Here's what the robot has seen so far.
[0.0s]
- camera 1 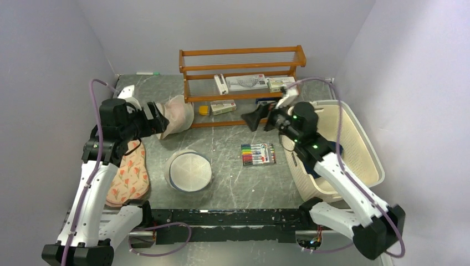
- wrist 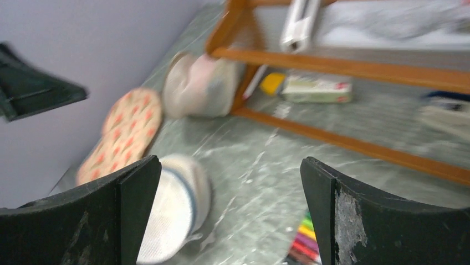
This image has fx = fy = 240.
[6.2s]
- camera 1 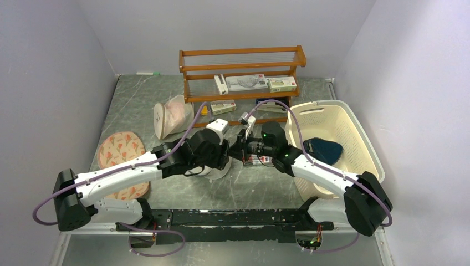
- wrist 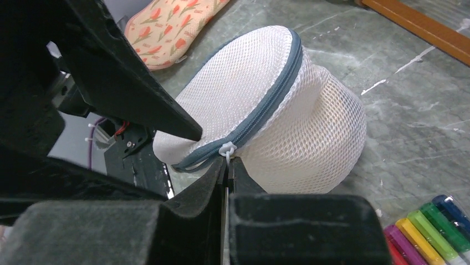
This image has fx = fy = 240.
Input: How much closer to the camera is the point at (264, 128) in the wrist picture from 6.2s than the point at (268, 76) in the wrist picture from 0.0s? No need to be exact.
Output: 36 centimeters
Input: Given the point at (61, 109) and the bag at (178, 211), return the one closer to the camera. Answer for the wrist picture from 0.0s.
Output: the bag at (178, 211)
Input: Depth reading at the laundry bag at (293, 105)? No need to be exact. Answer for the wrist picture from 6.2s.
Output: 15 centimeters
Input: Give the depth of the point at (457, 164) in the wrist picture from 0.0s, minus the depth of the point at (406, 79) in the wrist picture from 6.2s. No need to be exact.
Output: 6 centimeters
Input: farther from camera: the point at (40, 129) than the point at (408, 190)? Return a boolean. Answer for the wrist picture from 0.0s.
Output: true
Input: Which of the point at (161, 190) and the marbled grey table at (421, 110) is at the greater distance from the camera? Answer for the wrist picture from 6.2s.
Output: the point at (161, 190)
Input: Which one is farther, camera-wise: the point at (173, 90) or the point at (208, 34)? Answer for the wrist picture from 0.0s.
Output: the point at (208, 34)
